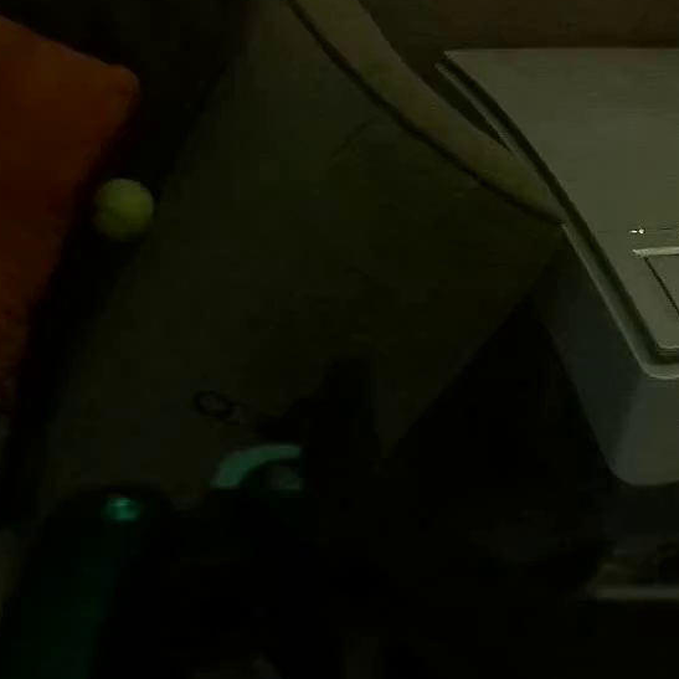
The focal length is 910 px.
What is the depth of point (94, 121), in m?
0.829
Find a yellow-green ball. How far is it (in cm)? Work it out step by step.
Pixel: (125, 206)
Edge pixels: (124, 179), (124, 240)
Apparent size = 240 - 179 = 61 px
Real size: about 6.1 cm
Distance from the camera = focal length * real size / apparent size = 910 * 6.1 / 61 = 91.0 cm
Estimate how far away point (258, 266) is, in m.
0.793
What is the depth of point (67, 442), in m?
0.895
